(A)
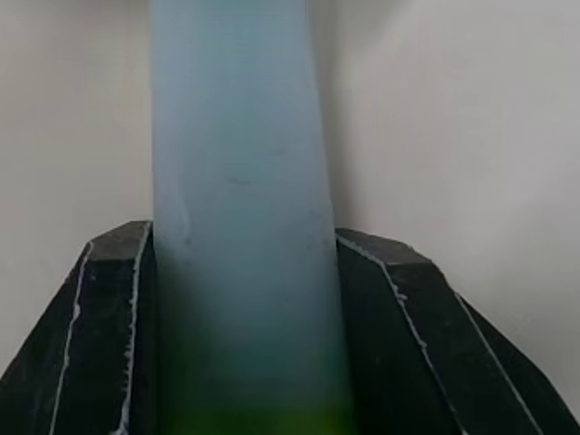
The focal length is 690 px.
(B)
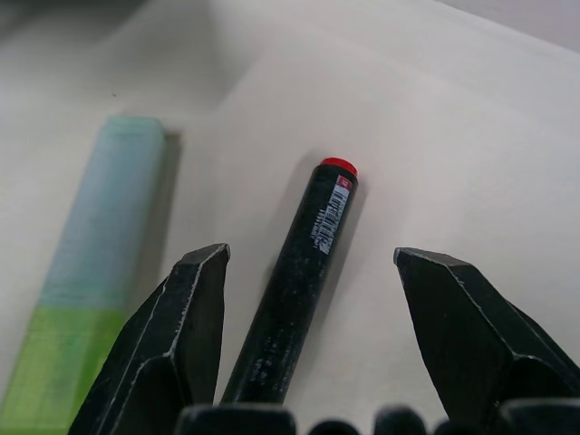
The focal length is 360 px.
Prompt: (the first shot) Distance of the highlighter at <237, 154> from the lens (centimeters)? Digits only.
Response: 9.2

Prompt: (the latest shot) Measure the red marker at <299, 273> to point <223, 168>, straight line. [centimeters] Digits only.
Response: 6.1

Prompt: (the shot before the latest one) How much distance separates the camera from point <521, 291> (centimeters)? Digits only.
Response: 12.0

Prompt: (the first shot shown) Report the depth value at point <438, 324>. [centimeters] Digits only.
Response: 7.1

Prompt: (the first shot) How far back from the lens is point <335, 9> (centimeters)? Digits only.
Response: 13.2

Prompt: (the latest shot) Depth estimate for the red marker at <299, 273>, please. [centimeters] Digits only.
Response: 13.5

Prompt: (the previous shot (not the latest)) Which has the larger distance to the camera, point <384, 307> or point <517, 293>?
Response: point <517, 293>

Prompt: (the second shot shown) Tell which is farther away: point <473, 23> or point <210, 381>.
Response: point <473, 23>

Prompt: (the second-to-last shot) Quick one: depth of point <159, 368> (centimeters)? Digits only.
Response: 8.2

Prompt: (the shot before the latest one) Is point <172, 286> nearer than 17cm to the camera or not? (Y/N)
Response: Y.

